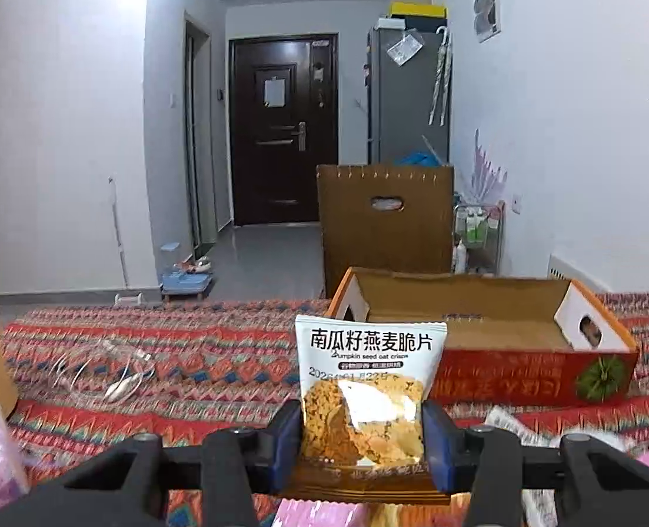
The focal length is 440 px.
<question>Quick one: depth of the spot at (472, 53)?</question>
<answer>2.31 metres</answer>
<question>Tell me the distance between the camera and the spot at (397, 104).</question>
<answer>2.88 metres</answer>
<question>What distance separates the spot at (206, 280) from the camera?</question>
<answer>2.82 metres</answer>
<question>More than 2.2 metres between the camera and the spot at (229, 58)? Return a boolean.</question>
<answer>True</answer>
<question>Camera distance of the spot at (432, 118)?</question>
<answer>2.89 metres</answer>
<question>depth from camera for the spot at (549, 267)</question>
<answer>1.51 metres</answer>
